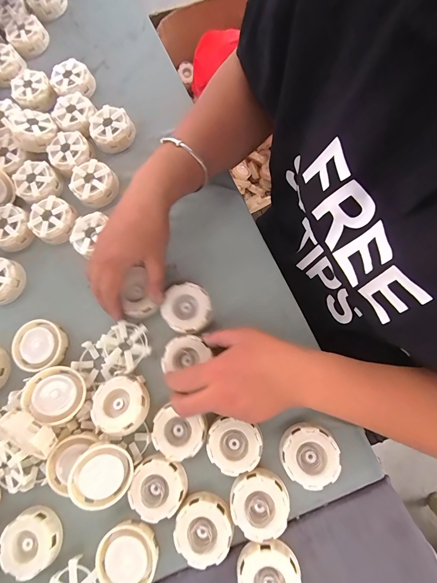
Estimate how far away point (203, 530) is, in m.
0.30
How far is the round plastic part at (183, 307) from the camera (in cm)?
37.5
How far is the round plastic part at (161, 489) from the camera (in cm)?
32.6
